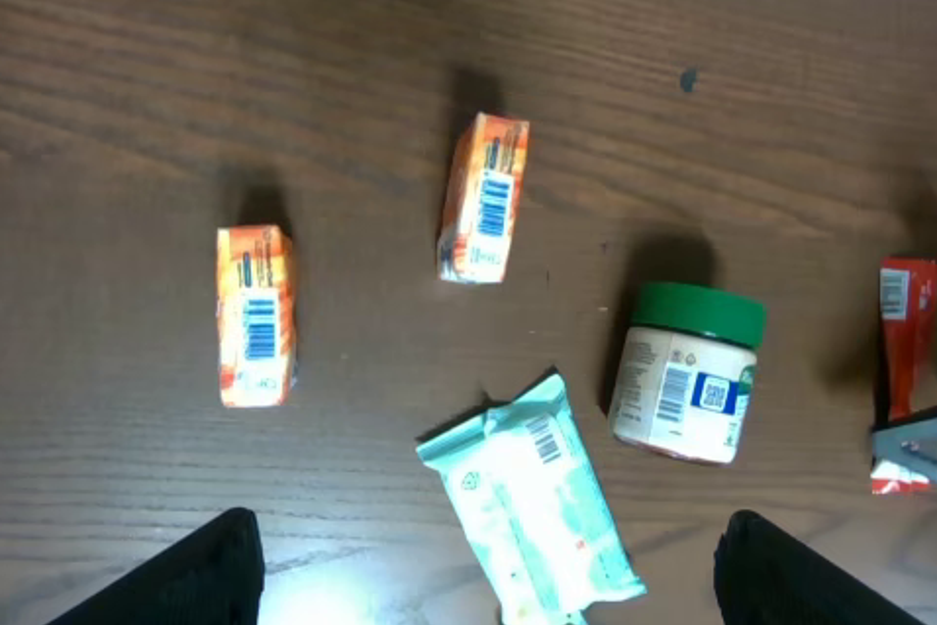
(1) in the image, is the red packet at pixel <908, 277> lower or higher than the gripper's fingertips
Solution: higher
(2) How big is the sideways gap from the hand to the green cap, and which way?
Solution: right: 3.8 inches
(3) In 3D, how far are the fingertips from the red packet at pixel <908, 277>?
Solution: 16.6 inches
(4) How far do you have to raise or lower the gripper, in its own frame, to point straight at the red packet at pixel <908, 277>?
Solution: down: 3.3 inches
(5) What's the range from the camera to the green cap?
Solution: 12.3 inches
